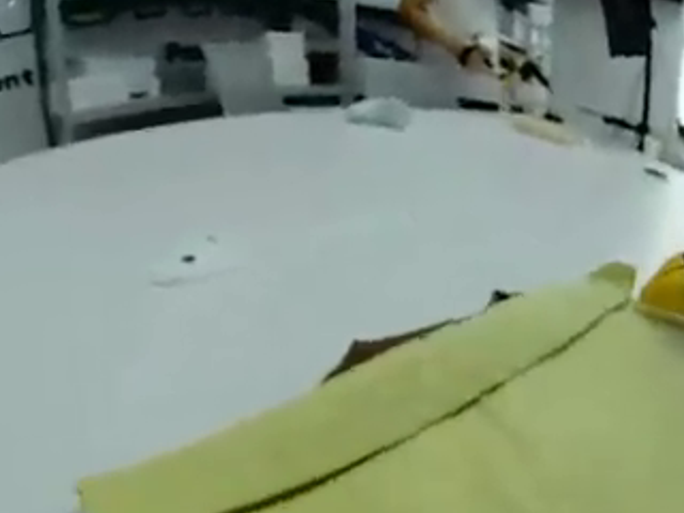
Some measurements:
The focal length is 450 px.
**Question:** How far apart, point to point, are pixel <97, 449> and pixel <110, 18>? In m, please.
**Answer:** About 2.560 m, straight-line.

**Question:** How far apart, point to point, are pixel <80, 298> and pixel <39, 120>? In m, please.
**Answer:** About 2.290 m, straight-line.

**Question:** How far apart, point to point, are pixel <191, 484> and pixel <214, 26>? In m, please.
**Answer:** About 2.821 m, straight-line.

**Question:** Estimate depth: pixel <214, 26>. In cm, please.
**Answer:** Estimated at 244.0 cm.

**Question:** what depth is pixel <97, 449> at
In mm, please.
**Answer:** It's about 143 mm away.

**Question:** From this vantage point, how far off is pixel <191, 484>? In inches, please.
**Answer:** 5.1 in.

